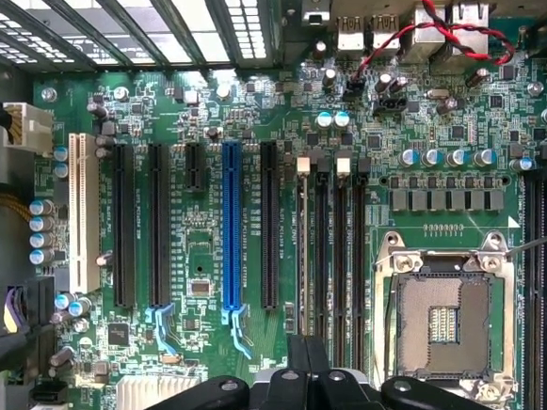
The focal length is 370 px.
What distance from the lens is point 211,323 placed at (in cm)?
20.9

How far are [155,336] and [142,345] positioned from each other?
0.022 m

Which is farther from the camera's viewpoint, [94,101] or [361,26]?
[94,101]

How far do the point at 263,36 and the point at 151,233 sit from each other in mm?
118

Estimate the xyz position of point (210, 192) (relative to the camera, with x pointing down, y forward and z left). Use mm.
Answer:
(-7, 210, 36)

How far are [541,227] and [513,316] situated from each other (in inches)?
2.03

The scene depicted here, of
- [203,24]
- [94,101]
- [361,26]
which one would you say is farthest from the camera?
[94,101]

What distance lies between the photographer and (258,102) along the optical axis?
0.209 meters

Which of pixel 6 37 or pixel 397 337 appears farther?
pixel 397 337

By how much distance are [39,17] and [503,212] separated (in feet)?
0.801

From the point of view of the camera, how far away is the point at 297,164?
189mm

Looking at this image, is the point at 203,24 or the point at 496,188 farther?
the point at 496,188

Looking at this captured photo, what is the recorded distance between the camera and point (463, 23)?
0.569ft

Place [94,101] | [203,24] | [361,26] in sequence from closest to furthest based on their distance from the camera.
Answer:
[203,24], [361,26], [94,101]

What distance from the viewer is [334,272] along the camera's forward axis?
205 mm

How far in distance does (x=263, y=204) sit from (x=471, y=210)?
114 mm

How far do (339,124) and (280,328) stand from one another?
0.385ft

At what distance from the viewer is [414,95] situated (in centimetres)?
20.5

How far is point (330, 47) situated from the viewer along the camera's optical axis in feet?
0.673

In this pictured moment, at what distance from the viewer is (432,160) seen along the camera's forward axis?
0.645 feet

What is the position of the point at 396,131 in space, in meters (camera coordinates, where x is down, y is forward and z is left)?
(-0.041, 0.205, -0.068)

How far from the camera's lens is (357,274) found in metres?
0.205

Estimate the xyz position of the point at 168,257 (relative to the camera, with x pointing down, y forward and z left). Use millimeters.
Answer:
(29, 208, 59)
